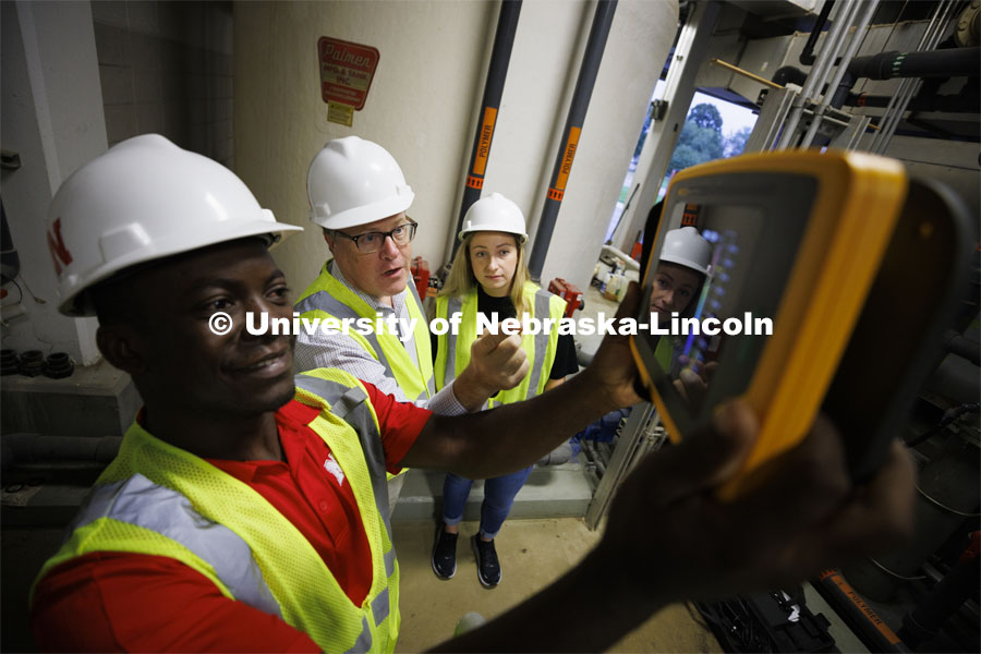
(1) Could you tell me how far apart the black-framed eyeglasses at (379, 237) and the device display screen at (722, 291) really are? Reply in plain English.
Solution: About 66.6 cm, straight-line.
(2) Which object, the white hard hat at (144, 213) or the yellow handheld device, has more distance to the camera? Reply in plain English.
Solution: That's the white hard hat.
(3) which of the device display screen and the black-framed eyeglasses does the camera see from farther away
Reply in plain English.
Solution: The black-framed eyeglasses.
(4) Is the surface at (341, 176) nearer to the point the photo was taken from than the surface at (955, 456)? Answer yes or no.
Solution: yes
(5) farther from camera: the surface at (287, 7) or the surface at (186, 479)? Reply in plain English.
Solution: Probably the surface at (287, 7).
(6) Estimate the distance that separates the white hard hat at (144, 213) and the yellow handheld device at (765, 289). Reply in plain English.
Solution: roughly 57.2 cm
